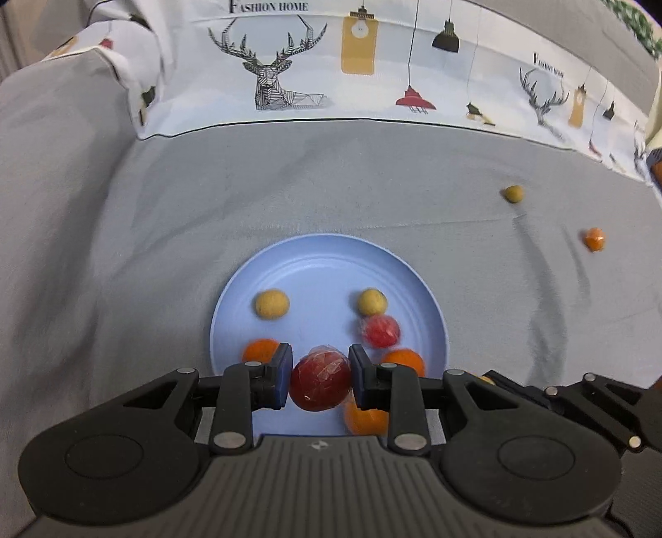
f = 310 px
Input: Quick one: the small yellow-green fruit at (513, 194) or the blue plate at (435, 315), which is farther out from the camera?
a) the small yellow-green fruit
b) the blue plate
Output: a
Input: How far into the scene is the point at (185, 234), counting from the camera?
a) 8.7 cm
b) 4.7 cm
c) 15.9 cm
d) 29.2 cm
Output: d
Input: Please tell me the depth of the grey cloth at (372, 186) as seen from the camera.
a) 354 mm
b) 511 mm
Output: a
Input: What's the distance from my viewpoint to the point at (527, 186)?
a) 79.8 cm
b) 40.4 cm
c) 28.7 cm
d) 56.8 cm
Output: b
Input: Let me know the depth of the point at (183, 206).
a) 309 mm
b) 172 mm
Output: a
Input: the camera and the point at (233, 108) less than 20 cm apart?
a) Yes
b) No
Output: b
